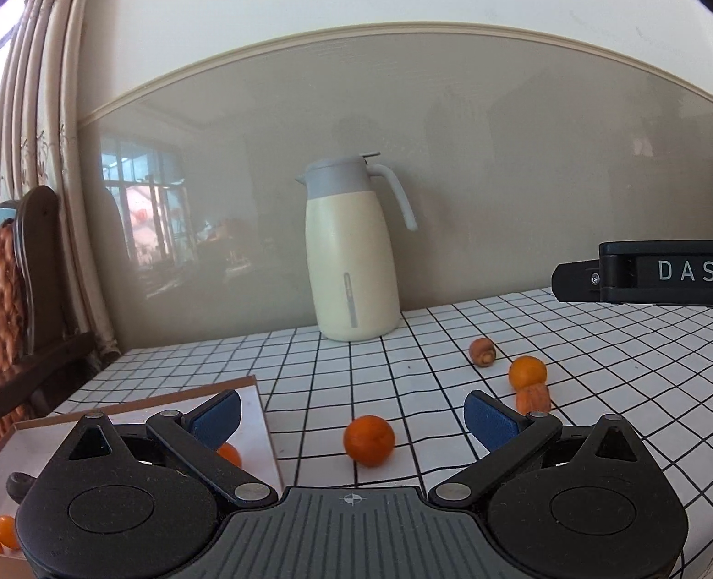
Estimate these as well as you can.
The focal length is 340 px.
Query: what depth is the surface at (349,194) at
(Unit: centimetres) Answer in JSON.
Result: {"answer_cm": 47.1}
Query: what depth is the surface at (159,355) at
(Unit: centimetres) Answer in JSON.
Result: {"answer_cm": 55.3}
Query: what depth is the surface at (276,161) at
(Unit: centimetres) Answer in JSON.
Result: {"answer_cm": 58.5}
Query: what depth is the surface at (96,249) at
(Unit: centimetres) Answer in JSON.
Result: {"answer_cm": 60.1}
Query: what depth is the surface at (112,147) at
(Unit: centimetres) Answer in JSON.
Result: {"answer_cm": 55.9}
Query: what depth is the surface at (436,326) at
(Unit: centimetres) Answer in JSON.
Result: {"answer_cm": 51.4}
